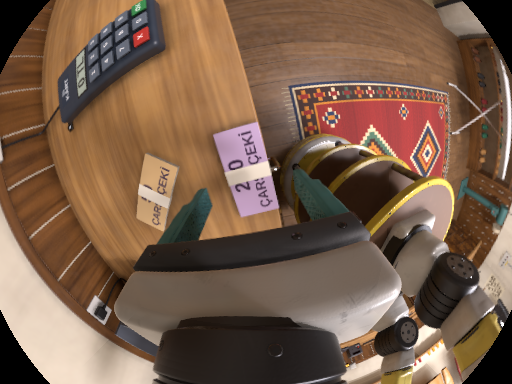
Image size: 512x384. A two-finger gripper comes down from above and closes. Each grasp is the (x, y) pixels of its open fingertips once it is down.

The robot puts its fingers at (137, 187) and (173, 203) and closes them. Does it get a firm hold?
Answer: Yes

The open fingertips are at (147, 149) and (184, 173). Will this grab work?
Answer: No

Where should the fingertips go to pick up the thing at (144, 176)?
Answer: [[137, 186], [175, 203]]

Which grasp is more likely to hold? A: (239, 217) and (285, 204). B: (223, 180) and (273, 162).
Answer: B

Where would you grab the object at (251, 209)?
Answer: [[222, 178], [275, 164]]

